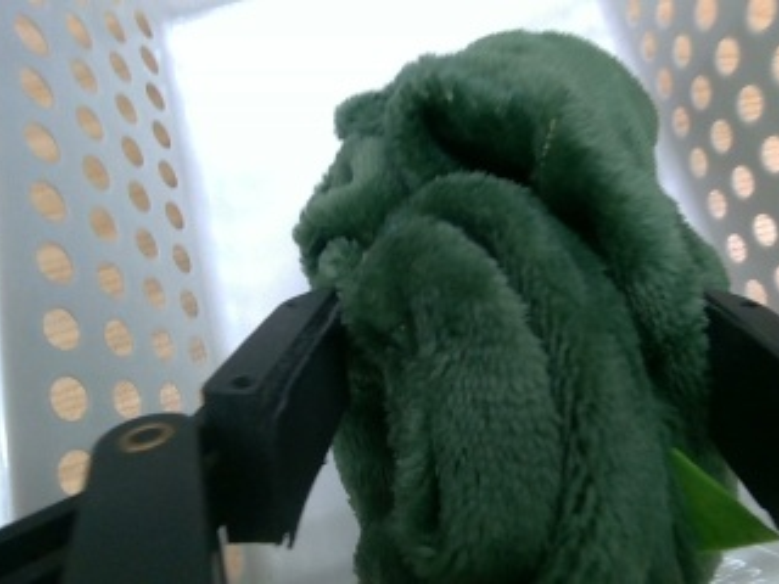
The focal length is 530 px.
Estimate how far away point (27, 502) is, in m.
0.086
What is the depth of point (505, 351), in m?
0.067
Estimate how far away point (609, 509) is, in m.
0.063
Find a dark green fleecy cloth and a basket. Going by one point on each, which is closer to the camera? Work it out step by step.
Dark green fleecy cloth: at (492, 234), depth ~ 7.7 cm
Basket: at (142, 108), depth ~ 15.7 cm
Comparison: 7.7 < 15.7
Answer: dark green fleecy cloth
